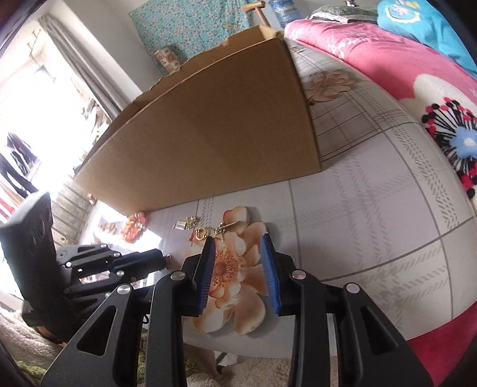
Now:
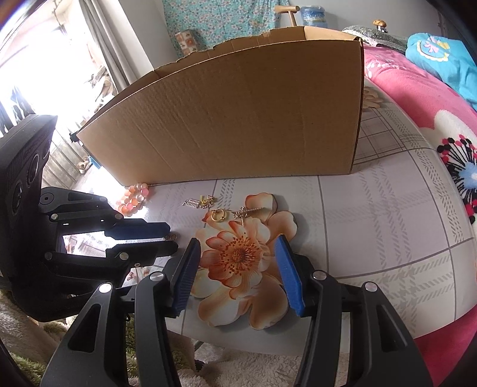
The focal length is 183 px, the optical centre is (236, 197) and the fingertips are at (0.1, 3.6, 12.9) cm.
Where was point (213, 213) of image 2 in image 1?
[197, 232]
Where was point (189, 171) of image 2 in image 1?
[174, 196]
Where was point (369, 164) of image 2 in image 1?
[341, 156]
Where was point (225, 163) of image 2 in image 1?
[199, 185]
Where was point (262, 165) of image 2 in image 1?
[232, 180]
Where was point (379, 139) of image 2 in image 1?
[351, 125]
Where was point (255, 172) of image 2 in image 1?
[228, 187]
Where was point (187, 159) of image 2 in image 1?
[168, 187]
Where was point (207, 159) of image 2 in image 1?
[183, 185]
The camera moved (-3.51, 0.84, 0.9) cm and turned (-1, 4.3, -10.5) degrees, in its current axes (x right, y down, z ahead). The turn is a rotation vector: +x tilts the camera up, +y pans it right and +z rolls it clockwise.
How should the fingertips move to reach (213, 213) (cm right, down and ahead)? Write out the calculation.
Match in image 1: (197, 232)
Lens distortion: small
Corrected for the turn = (197, 232) rotated by (1, -4.3, 10.5) degrees = (177, 220)
Shift in x = 177 - 213 = -36 px
Pixels from centre = 177 - 236 = -59 px
Depth = (focal length * move right - pixels from centre * move ahead) / shift = (183 * (-3.51) - (-59) * 0.9) / (-36) = (-642.33 - (-53.1)) / (-36) = -589.23 / (-36) = 16.4 cm
Right of the camera = (x - centre x) * depth / focal length = (213 - 236) * 16.4 / 183 = -2.1 cm
Down from the camera = (y - centre y) * depth / focal length = (213 - 197) * 16.4 / 183 = 1.4 cm
From the fingertips = (right, down, depth) - fingertips = (-2.1, 1.4, 16.4) - (0.1, 3.6, 12.9) = (-2.2, -2.2, 3.5) cm
Between the fingers? no
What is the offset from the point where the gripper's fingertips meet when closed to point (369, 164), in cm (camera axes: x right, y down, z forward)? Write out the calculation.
Match in image 1: (341, 156)
Lens distortion: too large to triangulate
Depth: about 13.0 cm
Right of the camera: about 11.8 cm
Down from the camera: about -2.9 cm
From the fingertips = (right, down, depth) - fingertips = (11.8, -2.9, 13.0) - (0.1, 3.6, 12.9) = (11.7, -6.5, 0.1) cm
Between the fingers? no
